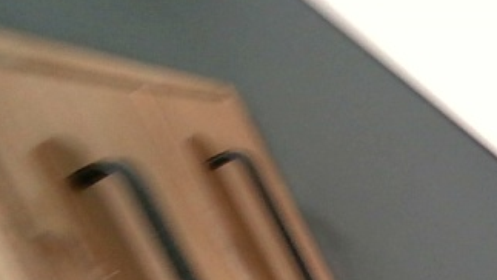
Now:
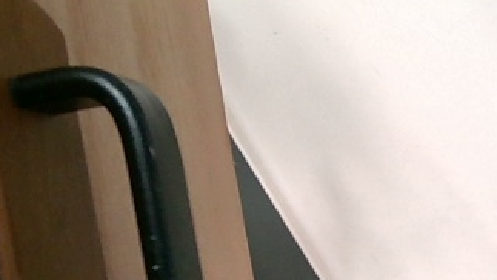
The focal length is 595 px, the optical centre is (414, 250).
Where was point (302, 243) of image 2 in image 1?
[462, 123]
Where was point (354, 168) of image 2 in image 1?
[486, 54]
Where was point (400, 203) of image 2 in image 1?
out of view
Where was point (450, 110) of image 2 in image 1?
out of view
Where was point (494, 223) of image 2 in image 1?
out of view
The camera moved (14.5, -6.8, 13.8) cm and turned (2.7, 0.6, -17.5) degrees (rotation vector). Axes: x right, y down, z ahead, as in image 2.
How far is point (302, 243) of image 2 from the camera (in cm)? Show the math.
Match in image 1: (462, 123)
Lens distortion: small
Corrected for the turn = (462, 123) rotated by (-2.7, -0.6, 17.5) degrees = (487, 171)
Shift in x = 487 − 302 = 185 px
Pixels from centre = 487 − 414 = 73 px
Depth = (focal length × move right − pixels from centre × move ahead) / shift = (595 × 14.5 − 73 × 13.8) / 185 = (8627.5 − 1007.4) / 185 = 7620.1 / 185 = 41.2 cm
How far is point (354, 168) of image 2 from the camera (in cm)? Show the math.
Match in image 1: (486, 54)
Lens distortion: small
Corrected for the turn = (486, 54) rotated by (-2.7, -0.6, 17.5) degrees = (529, 114)
Shift in x = 529 − 354 = 175 px
Pixels from centre = 529 − 414 = 115 px
Depth = (focal length × move right − pixels from centre × move ahead) / shift = (595 × 14.5 − 115 × 13.8) / 175 = (8627.5 − 1587) / 175 = 7040.5 / 175 = 40.2 cm
